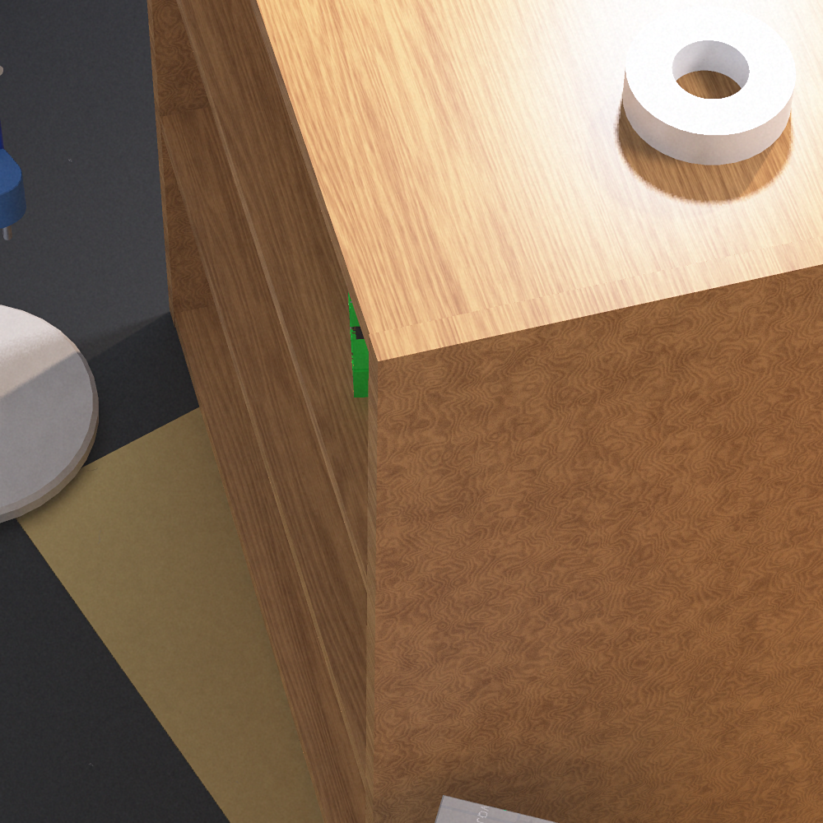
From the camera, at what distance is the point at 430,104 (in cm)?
141.2

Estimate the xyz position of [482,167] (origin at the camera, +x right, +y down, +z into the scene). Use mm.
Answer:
(29, -100, 1393)

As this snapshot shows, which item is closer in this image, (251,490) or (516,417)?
(516,417)

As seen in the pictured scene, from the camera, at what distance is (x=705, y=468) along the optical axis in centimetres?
146.7

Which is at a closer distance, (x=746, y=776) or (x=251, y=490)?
(x=746, y=776)

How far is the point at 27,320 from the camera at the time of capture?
2017 millimetres

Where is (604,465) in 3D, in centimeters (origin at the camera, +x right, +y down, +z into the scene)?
(8.1, 2.3, 144.2)

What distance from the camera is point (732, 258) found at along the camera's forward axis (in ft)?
4.486

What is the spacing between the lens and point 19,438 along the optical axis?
196.8 centimetres

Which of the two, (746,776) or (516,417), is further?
(746,776)

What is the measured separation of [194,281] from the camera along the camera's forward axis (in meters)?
2.003

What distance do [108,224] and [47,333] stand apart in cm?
10.1

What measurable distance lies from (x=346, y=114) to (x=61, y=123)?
2.441 feet

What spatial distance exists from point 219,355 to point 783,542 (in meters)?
0.553

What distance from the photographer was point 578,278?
53.58 inches

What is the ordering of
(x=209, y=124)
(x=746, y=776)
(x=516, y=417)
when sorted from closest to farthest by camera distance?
(x=516, y=417) → (x=746, y=776) → (x=209, y=124)

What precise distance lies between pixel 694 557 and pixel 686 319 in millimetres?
185

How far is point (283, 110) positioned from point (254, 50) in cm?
4.1

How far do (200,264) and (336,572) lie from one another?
341 mm

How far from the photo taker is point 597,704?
161.1 centimetres

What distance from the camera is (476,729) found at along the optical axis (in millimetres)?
1598

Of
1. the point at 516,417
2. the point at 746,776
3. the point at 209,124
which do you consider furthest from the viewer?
the point at 209,124

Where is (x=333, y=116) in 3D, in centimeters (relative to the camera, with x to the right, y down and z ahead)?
(-3.2, -12.2, 140.7)
